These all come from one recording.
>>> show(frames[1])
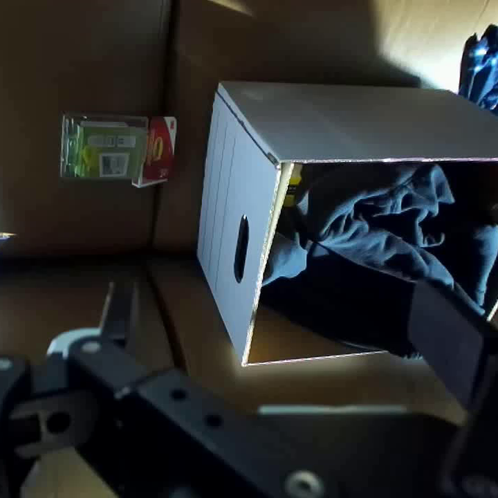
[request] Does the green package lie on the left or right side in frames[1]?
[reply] left
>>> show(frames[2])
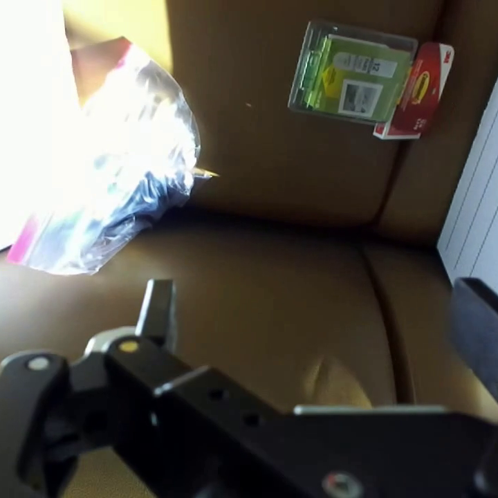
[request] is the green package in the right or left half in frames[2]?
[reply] right
